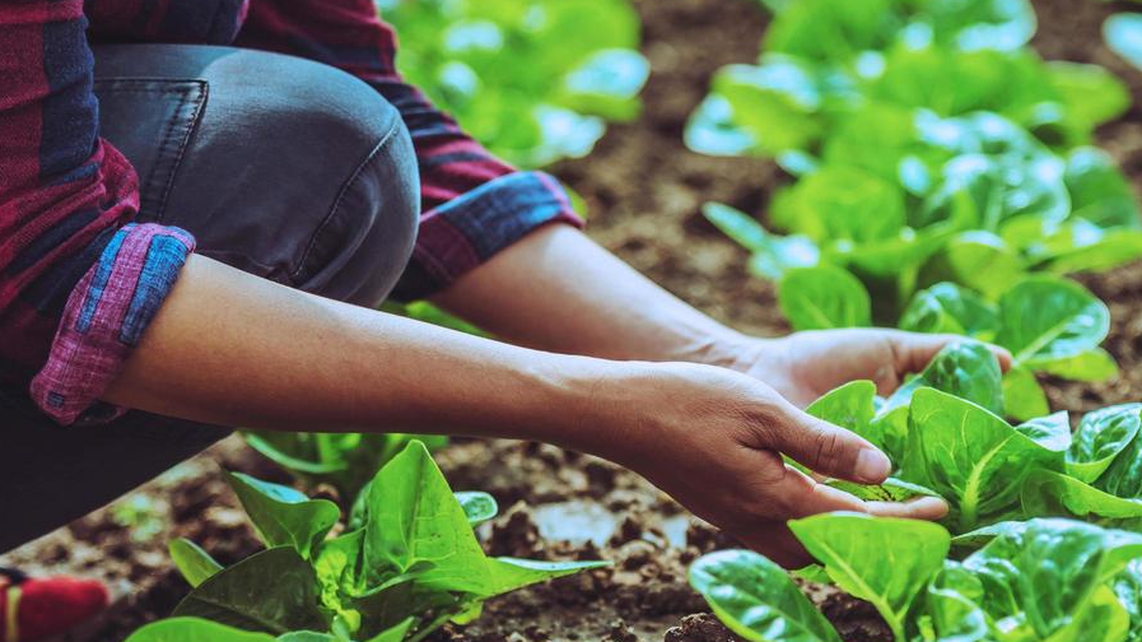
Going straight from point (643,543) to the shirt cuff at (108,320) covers 0.48 m.
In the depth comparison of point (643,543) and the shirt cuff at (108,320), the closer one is the shirt cuff at (108,320).
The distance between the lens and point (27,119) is 1.31 m.
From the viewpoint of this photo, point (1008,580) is 1.33 m away.
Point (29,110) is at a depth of 1.31 m.
